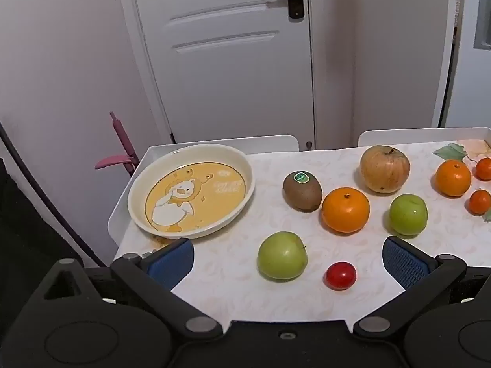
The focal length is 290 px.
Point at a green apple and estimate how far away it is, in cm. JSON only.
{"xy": [282, 256], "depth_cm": 30.4}
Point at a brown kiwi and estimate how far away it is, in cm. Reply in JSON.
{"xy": [302, 189], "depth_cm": 39.6}
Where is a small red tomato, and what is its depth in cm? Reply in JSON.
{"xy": [341, 274], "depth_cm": 30.0}
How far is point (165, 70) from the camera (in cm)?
126.4
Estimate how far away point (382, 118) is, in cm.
94.0
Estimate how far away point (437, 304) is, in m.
0.07
